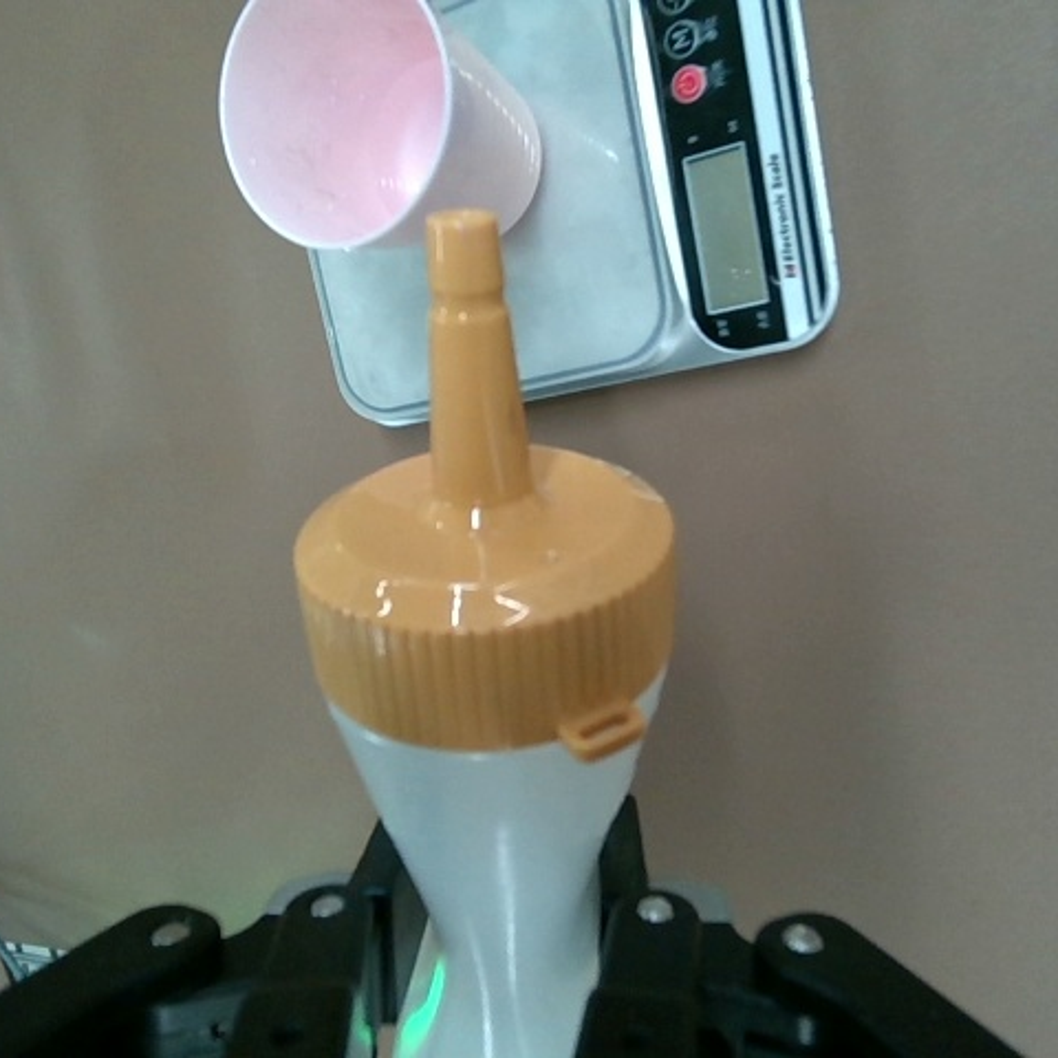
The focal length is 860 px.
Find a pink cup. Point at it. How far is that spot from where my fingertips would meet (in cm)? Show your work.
Where the fingertips would meet: pixel (518, 843), depth ~ 16.4 cm
Pink cup: pixel (371, 122), depth ~ 27.9 cm
Forward = object depth - fingertip depth = 27.9 - 16.4 = 11.5 cm
Right of the fingertips ~ -5.6 cm
Down from the fingertips ~ -19.5 cm
Distance = sqrt(forward**2 + right**2 + down**2) = sqrt(11.5**2 + (-5.6)**2 + (-19.5)**2) = 23.3 cm
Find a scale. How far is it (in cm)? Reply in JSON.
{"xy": [668, 252], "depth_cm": 30.4}
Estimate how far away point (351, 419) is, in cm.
40.1
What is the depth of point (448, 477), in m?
0.112
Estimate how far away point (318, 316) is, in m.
0.395
